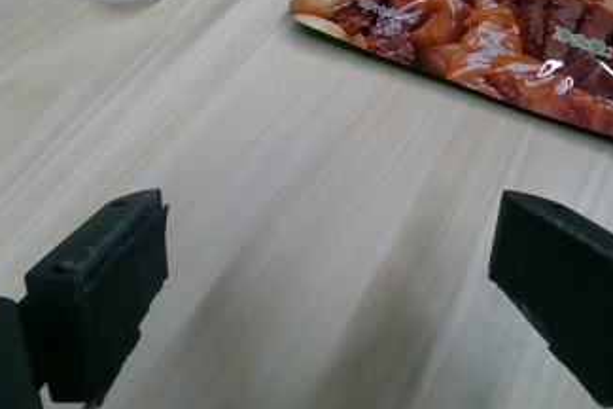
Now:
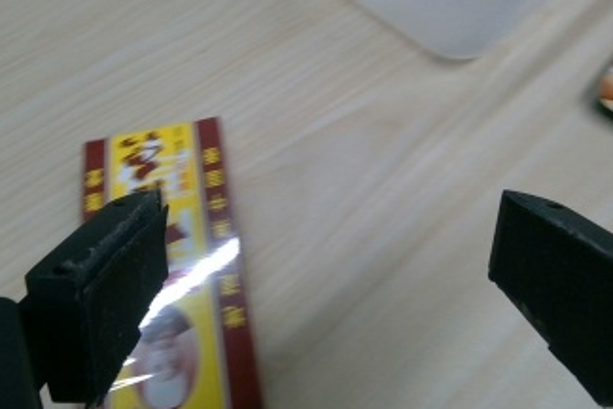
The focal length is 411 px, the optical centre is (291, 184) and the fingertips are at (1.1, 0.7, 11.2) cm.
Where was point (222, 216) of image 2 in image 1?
out of view
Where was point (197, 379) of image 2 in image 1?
out of view
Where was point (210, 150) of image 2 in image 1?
out of view
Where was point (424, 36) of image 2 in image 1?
out of view
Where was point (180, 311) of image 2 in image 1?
out of view
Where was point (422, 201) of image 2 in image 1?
[77, 183]
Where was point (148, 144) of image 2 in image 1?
out of view
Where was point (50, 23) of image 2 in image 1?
out of view
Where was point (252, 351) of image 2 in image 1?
out of view
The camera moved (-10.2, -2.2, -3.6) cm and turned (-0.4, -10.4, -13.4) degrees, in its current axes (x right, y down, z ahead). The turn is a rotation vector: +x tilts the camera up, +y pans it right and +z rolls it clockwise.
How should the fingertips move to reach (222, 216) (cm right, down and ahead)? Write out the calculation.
In image 1: out of view, so can't triangulate
Depth by eye ≈ 15.6 cm
Right of the camera = (x − centre x) × depth ÷ focal length = (222 − 291) × 15.6 ÷ 411 = -2.6 cm
Down from the camera = (y − centre y) × depth ÷ focal length = (216 − 184) × 15.6 ÷ 411 = 1.2 cm
From the fingertips = (right, down, depth) − fingertips = (-2.6, 1.2, 15.6) − (1.1, 0.7, 11.2) = (-3.7, 0.5, 4.4) cm
Is that point where the fingertips would close? no
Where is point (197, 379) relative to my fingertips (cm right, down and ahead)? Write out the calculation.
In image 1: out of view, so can't triangulate
Depth by eye ≈ 13.0 cm
Right of the camera = (x − centre x) × depth ÷ focal length = (197 − 291) × 13.0 ÷ 411 = -3.0 cm
Down from the camera = (y − centre y) × depth ÷ focal length = (379 − 184) × 13.0 ÷ 411 = 6.2 cm
From the fingertips = (right, down, depth) − fingertips = (-3.0, 6.2, 13.0) − (1.1, 0.7, 11.2) = (-4.1, 5.5, 1.8) cm
Is that point where the fingertips would close? no
